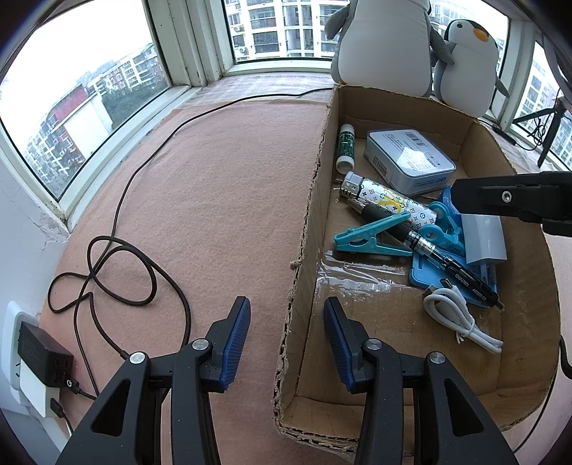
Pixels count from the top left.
Is the point at (161, 111) nearer than 25 centimetres to the camera or not? Format: JSON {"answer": false}
farther from camera: the point at (285, 420) or the point at (129, 171)? Format: JSON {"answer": "point at (129, 171)"}
Depth estimate for the point at (265, 205), please. (in cm) Format: JSON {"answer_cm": 17.9}
From the camera, how far is the point at (191, 330), in cm? Format: JSON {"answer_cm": 13.3}
Distance, the point at (285, 420) to the point at (129, 171), in cm? Format: JSON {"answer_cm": 32.8}
I'd like to know which is nearer the camera: the point at (225, 215) or the point at (474, 217). Format: JSON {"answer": "point at (474, 217)"}
Measure the point at (161, 111) to the point at (474, 217), straight line. (in cm) Format: JSON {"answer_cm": 49.4}
